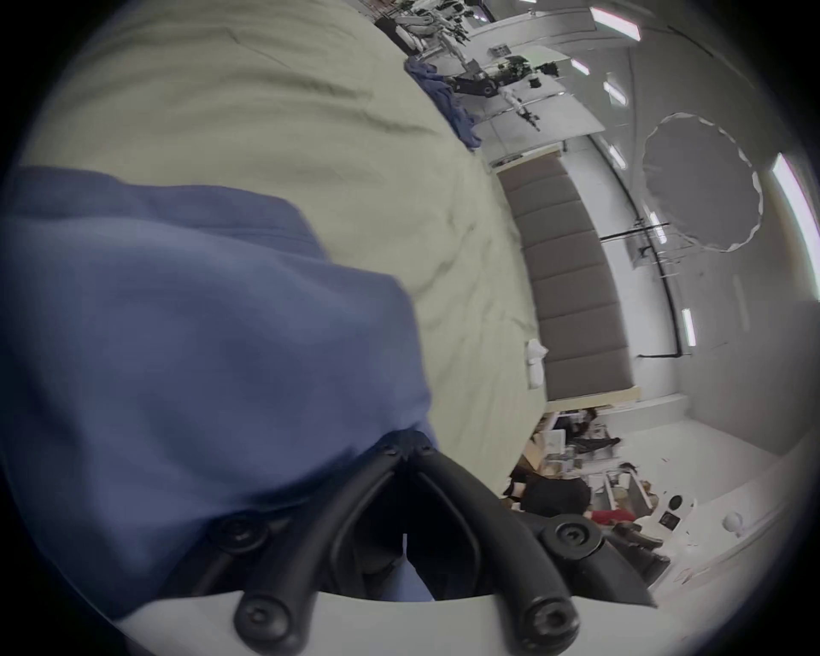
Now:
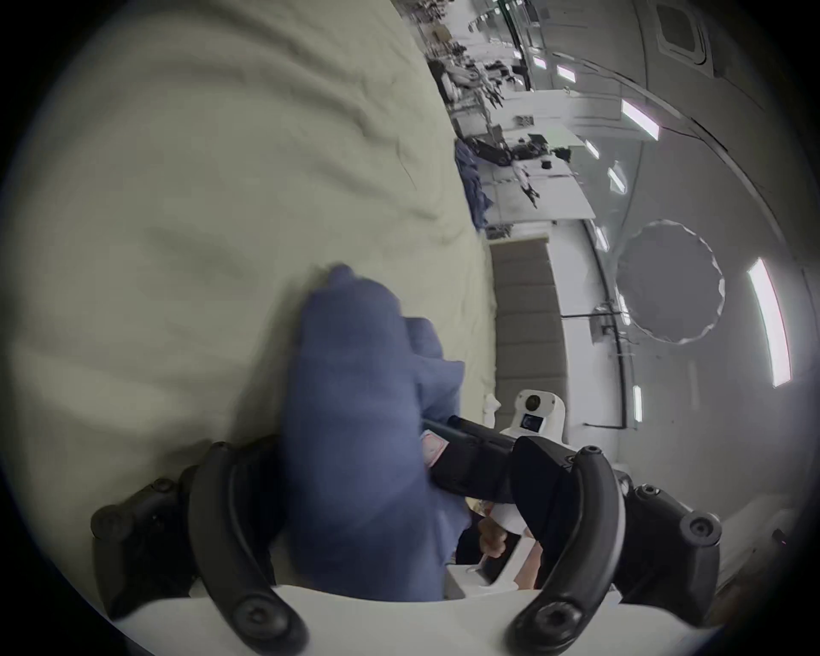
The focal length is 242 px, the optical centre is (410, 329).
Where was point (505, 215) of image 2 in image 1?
[510, 147]
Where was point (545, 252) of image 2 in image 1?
[560, 166]
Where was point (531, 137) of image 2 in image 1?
[509, 60]
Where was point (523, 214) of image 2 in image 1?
[528, 141]
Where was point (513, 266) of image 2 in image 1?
[529, 188]
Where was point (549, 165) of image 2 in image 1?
[538, 83]
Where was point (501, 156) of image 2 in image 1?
[485, 87]
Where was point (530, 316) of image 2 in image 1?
[562, 240]
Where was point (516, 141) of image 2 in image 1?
[496, 68]
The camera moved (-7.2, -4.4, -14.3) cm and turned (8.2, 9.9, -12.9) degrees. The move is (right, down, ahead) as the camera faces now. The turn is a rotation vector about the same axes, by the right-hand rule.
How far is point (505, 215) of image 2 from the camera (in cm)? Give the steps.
Same point in image 1: (510, 147)
Lens distortion: too large to triangulate
Depth ≈ 271.5 cm
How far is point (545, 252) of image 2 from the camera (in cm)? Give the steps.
Same point in image 1: (560, 166)
Lens distortion: too large to triangulate
Depth ≈ 118.3 cm
